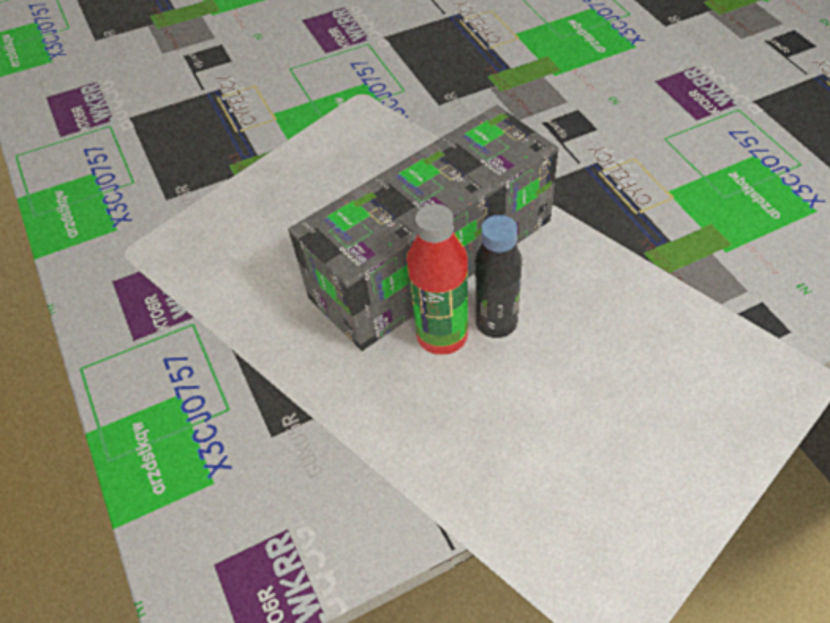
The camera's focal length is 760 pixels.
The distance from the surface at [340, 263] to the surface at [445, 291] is 3.7 inches.
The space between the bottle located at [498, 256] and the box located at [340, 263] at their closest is 1.5 inches.
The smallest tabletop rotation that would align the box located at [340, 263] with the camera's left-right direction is 39 deg.
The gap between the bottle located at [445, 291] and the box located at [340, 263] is 0.4 inches.
